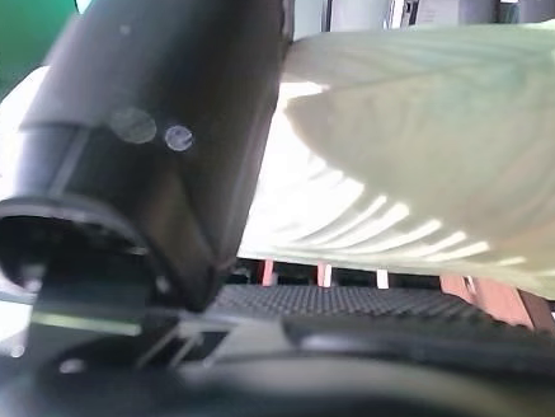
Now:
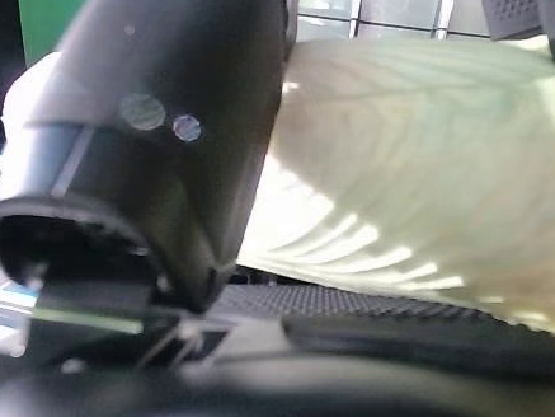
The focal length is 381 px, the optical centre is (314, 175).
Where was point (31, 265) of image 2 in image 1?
on the gripper
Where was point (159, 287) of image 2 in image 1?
on the gripper
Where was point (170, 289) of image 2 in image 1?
on the gripper
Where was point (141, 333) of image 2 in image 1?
on the gripper
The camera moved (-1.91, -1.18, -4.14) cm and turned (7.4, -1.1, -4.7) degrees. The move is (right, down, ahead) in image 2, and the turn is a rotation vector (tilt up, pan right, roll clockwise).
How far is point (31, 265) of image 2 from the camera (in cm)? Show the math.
Same point in image 1: it moves with the camera, so can't triangulate
Depth ≈ 5.8 cm
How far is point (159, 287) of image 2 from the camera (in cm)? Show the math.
Same point in image 1: it moves with the camera, so can't triangulate
Depth ≈ 5.6 cm
